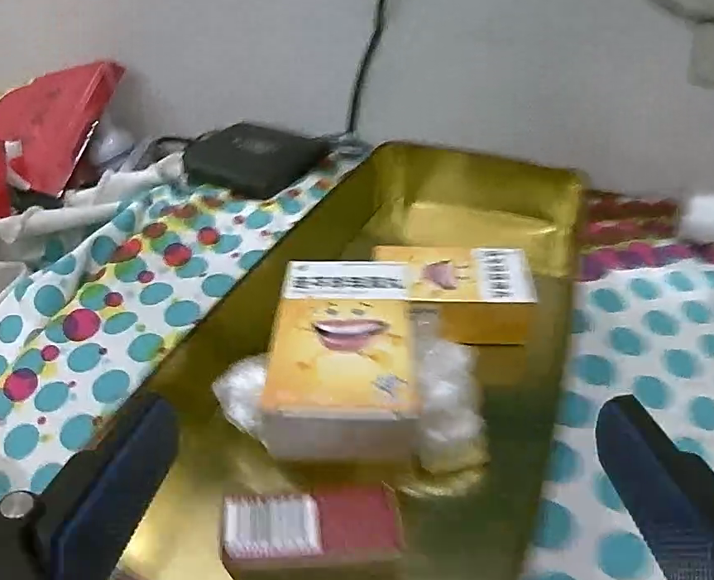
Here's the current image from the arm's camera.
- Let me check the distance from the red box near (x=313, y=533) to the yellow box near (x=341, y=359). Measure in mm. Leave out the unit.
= 63
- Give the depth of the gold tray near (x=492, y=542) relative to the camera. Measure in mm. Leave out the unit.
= 188
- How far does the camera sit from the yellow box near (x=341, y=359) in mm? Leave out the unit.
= 178
